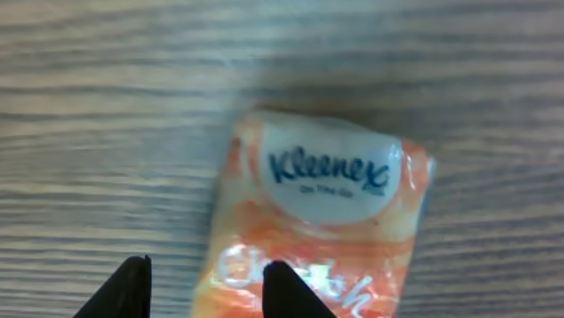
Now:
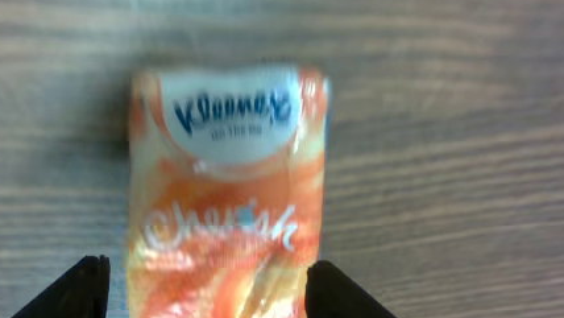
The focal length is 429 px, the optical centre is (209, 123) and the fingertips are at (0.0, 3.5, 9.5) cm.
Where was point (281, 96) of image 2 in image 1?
[379, 165]
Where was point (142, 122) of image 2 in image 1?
[236, 162]
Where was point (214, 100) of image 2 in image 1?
[308, 159]
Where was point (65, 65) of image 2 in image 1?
[167, 118]
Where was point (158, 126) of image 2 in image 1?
[251, 170]
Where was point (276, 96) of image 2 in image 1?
[374, 164]
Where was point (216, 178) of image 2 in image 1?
[298, 231]
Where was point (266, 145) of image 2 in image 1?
[356, 210]
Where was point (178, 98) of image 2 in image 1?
[274, 150]
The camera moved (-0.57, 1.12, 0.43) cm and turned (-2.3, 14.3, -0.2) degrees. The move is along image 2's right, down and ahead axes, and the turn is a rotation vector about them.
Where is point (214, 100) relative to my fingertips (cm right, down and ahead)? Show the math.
In image 1: (308, 159)
Lens distortion: small
With the camera's turn undone = (308, 159) rotated by (2.3, -14.3, 0.2) degrees = (199, 141)
Parallax in y = 141 - 100 = 41 px
Pixels from centre = 141 - 123 = 18 px
Depth = (focal length × move down - pixels from centre × move ahead) / parallax = (429 × 1.12 - 18 × 0.43) / 41 = (480.48 - 7.74) / 41 = 472.74 / 41 = 11.5 cm
Right of the camera = (x - centre x) × depth / focal length = (214 - 209) × 11.5 / 429 = 0.1 cm
Down from the camera = (y - centre y) × depth / focal length = (100 - 123) × 11.5 / 429 = -0.6 cm
From the fingertips = (right, down, depth) - fingertips = (0.1, -0.6, 11.5) - (0.0, 3.5, 9.5) = (0.1, -4.1, 2.0) cm
Between the fingers? no
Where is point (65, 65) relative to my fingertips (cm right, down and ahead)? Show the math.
In image 1: (167, 118)
Lens distortion: small
With the camera's turn undone = (167, 118) rotated by (2.3, -14.3, 0.2) degrees = (54, 100)
Parallax in y = 100 - 65 = 35 px
Pixels from centre = 100 - 123 = -23 px
Depth = (focal length × move down - pixels from centre × move ahead) / parallax = (429 × 1.12 - (-23) × 0.43) / 35 = (480.48 - (-9.89)) / 35 = 490.37 / 35 = 14.0 cm
Right of the camera = (x - centre x) × depth / focal length = (65 - 209) × 14.0 / 429 = -4.7 cm
Down from the camera = (y - centre y) × depth / focal length = (65 - 123) × 14.0 / 429 = -1.9 cm
From the fingertips = (right, down, depth) - fingertips = (-4.7, -1.9, 14.0) - (0.0, 3.5, 9.5) = (-4.7, -5.4, 4.5) cm
Between the fingers? no
